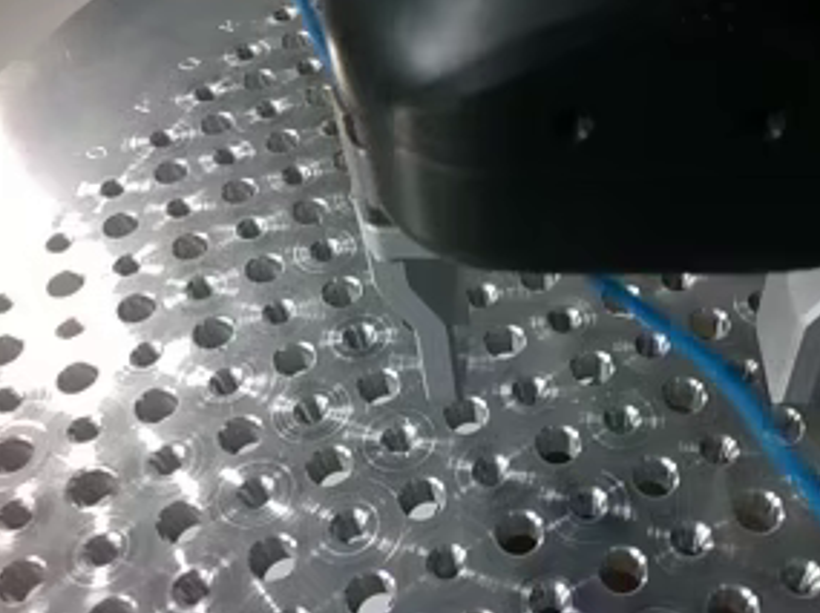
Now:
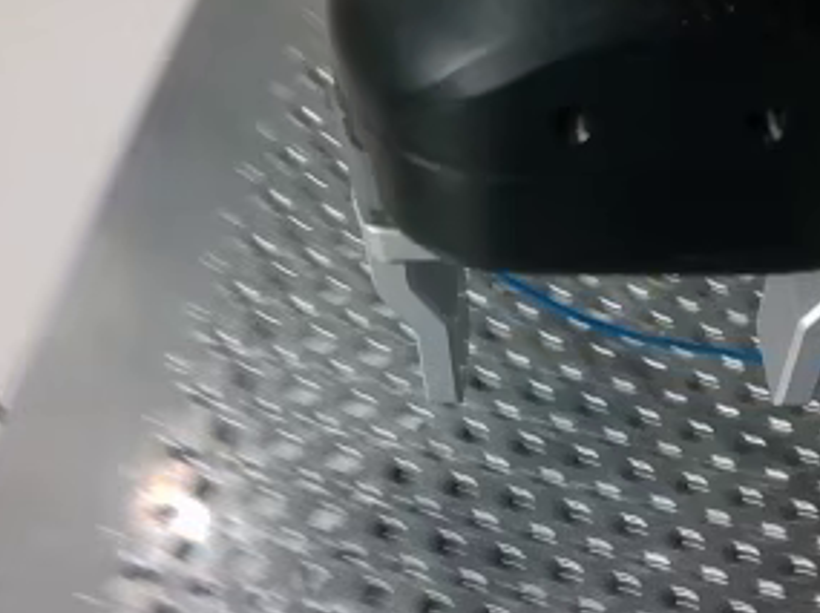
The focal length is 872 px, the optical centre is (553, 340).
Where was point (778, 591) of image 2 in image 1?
out of view
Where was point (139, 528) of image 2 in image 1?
out of view
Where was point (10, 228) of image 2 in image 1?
out of view
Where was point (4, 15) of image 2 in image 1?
out of view
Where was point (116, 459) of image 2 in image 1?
out of view
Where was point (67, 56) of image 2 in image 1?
out of view
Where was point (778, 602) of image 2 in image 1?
out of view
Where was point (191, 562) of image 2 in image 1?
out of view
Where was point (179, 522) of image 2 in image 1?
out of view
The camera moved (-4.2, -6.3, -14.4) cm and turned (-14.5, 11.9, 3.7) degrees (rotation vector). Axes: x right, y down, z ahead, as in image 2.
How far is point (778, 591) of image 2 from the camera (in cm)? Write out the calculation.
Same point in image 1: out of view, so can't triangulate
Depth: about 30.4 cm
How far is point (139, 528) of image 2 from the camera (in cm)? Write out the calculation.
Same point in image 1: out of view, so can't triangulate
Depth: about 28.6 cm
